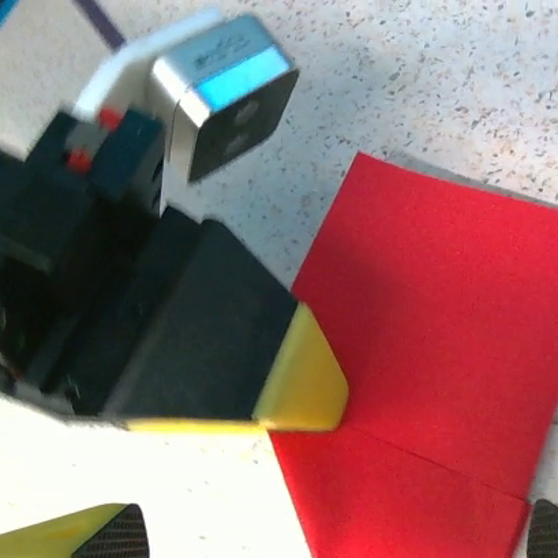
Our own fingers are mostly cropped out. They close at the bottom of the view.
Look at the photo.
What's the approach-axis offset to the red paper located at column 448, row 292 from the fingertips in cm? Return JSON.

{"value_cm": 11.4}

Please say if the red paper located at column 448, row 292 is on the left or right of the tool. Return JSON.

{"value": "right"}

